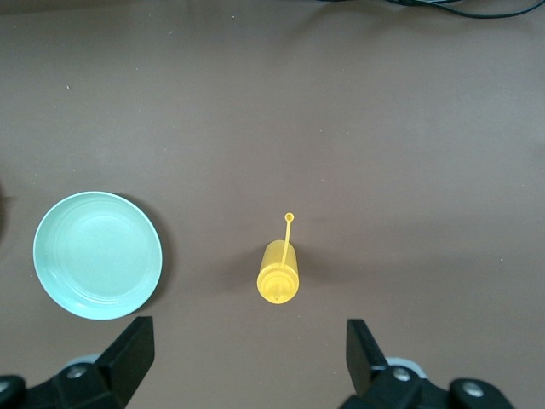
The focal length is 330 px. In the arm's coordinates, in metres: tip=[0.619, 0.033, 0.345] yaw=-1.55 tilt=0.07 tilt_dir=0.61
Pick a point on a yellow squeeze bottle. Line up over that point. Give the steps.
Yellow squeeze bottle: pixel (278, 273)
Going straight down, the gripper lands at: (274, 231)
Offset right in the image ≈ 0.009 m
Offset up in the image ≈ -0.027 m
Image right, in the arm's axes = (cos(yaw), sin(yaw)) = (cos(-1.55), sin(-1.55)) = (0.021, -1.000)
Image up, in the arm's axes = (-sin(yaw), cos(yaw)) = (1.000, 0.021)
Move = offset right · image right + offset up · image up = 0.009 · (0.021, -1.000) + (-0.027) · (1.000, 0.021) = (-0.027, -0.010) m
New position = tip + move = (0.619, 0.033) + (-0.027, -0.010) = (0.592, 0.023) m
Distance to move = √((-0.027)² + (-0.010)²) = 0.029 m
Lined up to begin with (within 0.02 m)? 0.029 ≥ 0.02, so no
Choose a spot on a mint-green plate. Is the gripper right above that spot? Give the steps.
Mint-green plate: pixel (97, 246)
Going straight down, the gripper lands at: (274, 231)
Offset right in the image ≈ -0.278 m
Offset up in the image ≈ -0.022 m
Image right, in the arm's axes = (cos(yaw), sin(yaw)) = (cos(-1.55), sin(-1.55)) = (0.021, -1.000)
Image up, in the arm's axes = (-sin(yaw), cos(yaw)) = (1.000, 0.021)
Move = offset right · image right + offset up · image up = -0.278 · (0.021, -1.000) + (-0.022) · (1.000, 0.021) = (-0.028, 0.278) m
New position = tip + move = (0.619, 0.033) + (-0.028, 0.278) = (0.591, 0.311) m
Distance to move = √((-0.028)² + 0.278²) = 0.279 m
Lined up (within 0.02 m)? 0.279 ≥ 0.02, so no
